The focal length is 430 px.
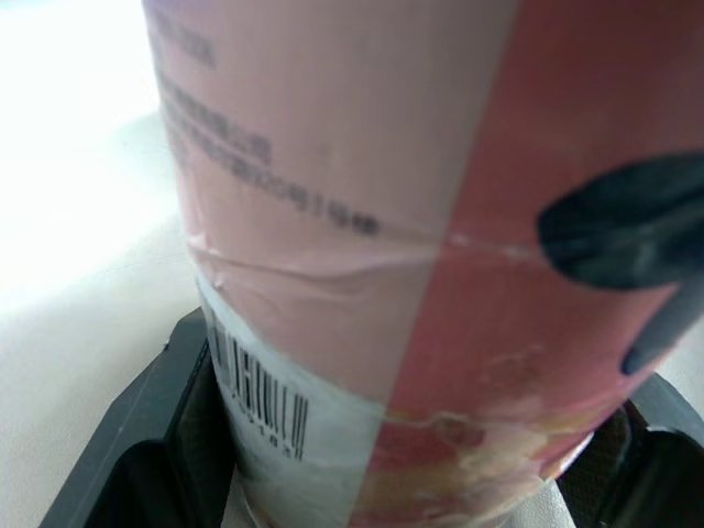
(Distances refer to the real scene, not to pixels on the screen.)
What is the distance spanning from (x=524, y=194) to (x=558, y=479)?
0.058 m

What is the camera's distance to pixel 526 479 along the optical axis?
63 mm

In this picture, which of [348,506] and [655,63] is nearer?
[655,63]

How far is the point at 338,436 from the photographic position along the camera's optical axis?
0.054m

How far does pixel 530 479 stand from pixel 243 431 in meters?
0.043

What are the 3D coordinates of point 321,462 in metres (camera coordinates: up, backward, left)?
(-0.026, -0.057, 0.004)

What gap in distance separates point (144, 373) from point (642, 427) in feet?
0.238

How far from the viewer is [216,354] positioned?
6.2 cm

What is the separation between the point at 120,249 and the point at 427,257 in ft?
0.330

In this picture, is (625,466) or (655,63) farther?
(625,466)

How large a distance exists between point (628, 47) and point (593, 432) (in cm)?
5.4

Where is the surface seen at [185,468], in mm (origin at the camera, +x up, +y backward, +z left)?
(-29, -61, 24)

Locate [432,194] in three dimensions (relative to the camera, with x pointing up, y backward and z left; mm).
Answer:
(7, -44, -8)

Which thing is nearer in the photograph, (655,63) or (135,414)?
(655,63)

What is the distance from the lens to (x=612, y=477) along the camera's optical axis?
63mm

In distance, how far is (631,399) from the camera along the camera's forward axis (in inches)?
2.45

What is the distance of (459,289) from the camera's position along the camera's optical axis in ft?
0.156

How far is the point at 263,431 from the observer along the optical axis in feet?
0.196

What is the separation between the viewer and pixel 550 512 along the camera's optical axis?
87mm

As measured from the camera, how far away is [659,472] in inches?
2.37

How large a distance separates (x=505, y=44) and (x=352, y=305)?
30 millimetres
